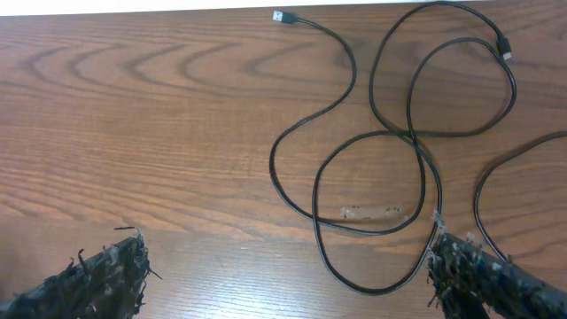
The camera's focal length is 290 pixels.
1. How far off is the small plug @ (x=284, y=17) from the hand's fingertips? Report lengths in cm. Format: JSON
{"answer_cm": 41.0}
